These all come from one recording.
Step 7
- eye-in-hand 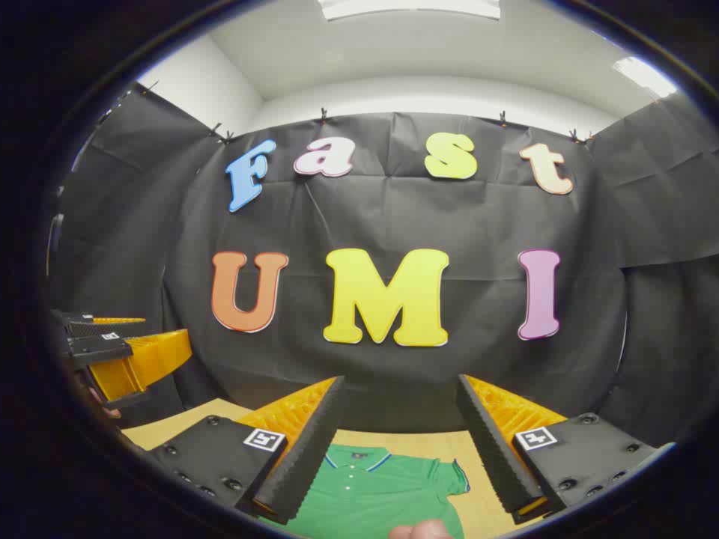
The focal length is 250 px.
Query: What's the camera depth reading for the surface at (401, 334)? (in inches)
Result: 24.7 in
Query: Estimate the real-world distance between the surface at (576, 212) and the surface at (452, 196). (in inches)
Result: 19.2 in
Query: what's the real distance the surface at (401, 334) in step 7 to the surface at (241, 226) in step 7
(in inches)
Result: 27.1 in
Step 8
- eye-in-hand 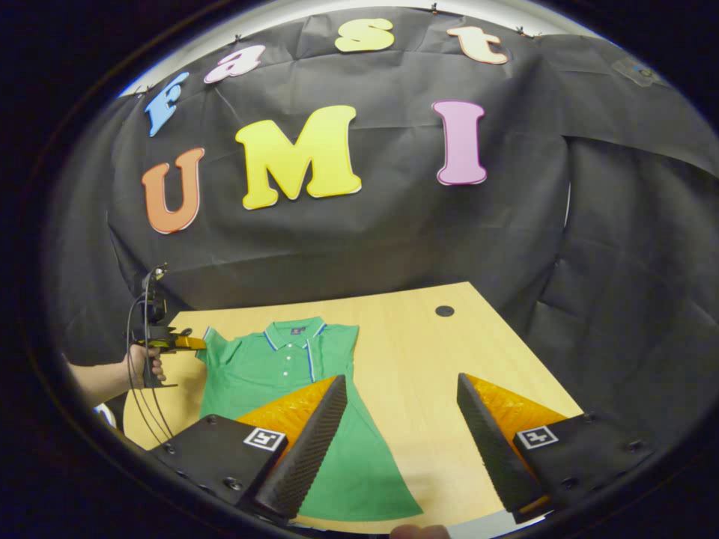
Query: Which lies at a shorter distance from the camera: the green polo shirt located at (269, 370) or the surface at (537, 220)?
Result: the green polo shirt located at (269, 370)
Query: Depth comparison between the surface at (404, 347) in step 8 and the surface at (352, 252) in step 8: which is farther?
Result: the surface at (352, 252) in step 8
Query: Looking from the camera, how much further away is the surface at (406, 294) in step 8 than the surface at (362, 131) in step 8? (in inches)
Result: 7.4 in
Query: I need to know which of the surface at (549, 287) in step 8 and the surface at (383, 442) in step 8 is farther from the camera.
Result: the surface at (549, 287) in step 8
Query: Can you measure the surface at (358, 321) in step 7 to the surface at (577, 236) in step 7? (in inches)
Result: 31.7 in
